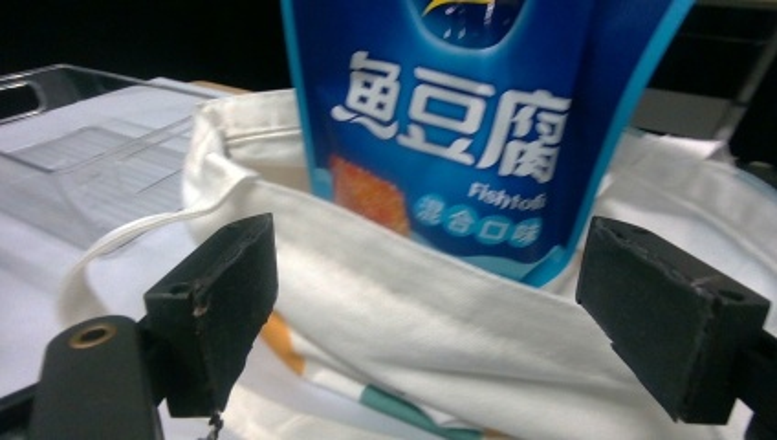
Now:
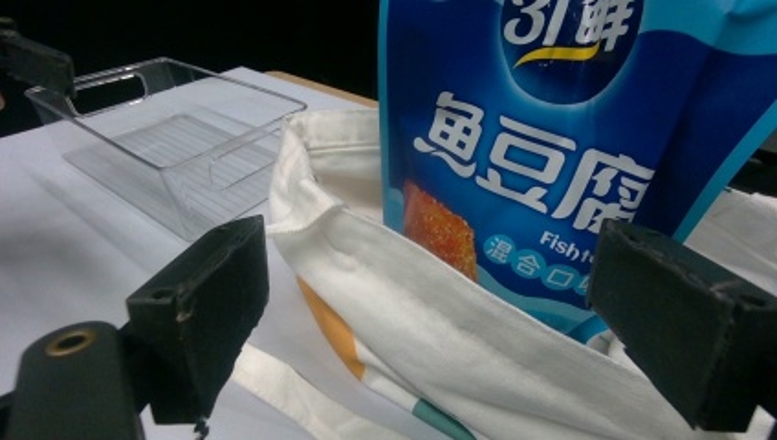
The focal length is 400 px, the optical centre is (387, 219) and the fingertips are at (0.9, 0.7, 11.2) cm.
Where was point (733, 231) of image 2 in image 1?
[650, 176]
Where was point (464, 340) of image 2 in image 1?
[399, 303]
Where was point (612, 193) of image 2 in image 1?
[533, 131]
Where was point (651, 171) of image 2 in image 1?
[568, 100]
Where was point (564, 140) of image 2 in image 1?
[482, 87]
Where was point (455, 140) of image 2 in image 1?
[374, 102]
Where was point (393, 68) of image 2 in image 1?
[301, 33]
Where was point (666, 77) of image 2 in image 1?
[569, 2]
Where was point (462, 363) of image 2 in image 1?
[400, 329]
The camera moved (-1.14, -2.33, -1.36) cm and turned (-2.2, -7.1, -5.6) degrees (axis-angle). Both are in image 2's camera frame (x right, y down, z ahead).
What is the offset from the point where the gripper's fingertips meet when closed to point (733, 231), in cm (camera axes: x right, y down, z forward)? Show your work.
Same point in image 1: (650, 176)
Lens distortion: small
Without the rotation = (650, 176) rotated by (2.2, 7.1, 5.6) degrees = (733, 187)
Disparity in y = 187 − 231 = -44 px
Pixels from centre = 187 − 219 = -32 px
Depth = (focal length × move down − pixels from centre × move ahead) ÷ disparity = (400 × (-2.33) − (-32) × (-1.36)) ÷ (-44) = (-932 − 43.52) ÷ (-44) = -975.52 ÷ (-44) = 22.2 cm
Right of the camera ≈ 19.4 cm
Down from the camera ≈ 0.7 cm
From the fingertips = (right, down, depth) − fingertips = (19.4, 0.7, 22.2) − (0.9, 0.7, 11.2) = (18.5, 0.0, 11.0) cm
Is that point where the fingertips would close? no
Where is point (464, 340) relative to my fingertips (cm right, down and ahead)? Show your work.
Same point in image 1: (399, 303)
Lens distortion: small
Without the rotation = (399, 303) rotated by (2.2, 7.1, 5.6) degrees = (441, 291)
Disparity in y = 291 − 340 = -49 px
Pixels from centre = 291 − 219 = 72 px
Depth = (focal length × move down − pixels from centre × move ahead) ÷ disparity = (400 × (-2.33) − 72 × (-1.36)) ÷ (-49) = (-932 − (-97.92)) ÷ (-49) = -834.08 ÷ (-49) = 17.0 cm
Right of the camera = (x − centre x) × depth ÷ focal length = (464 − 387) × 17.0 ÷ 400 = 3.3 cm
Down from the camera = (y − centre y) × depth ÷ focal length = (340 − 219) × 17.0 ÷ 400 = 5.1 cm
From the fingertips = (right, down, depth) − fingertips = (3.3, 5.1, 17.0) − (0.9, 0.7, 11.2) = (2.4, 4.4, 5.8) cm
Is that point where the fingertips would close? no
